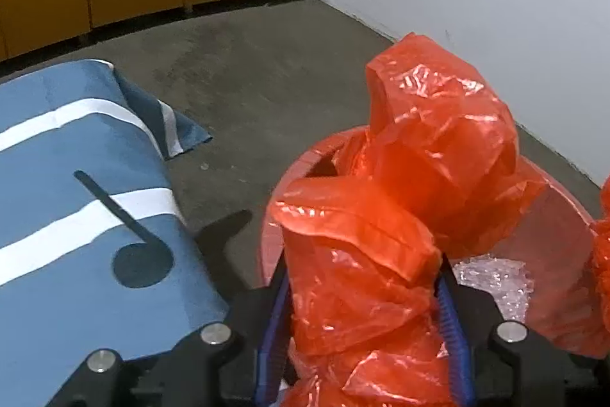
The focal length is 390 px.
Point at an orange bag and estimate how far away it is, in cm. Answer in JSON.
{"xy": [442, 142], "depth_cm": 9.8}
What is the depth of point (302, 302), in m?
0.093
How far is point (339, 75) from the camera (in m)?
1.379
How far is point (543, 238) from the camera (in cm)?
33.4
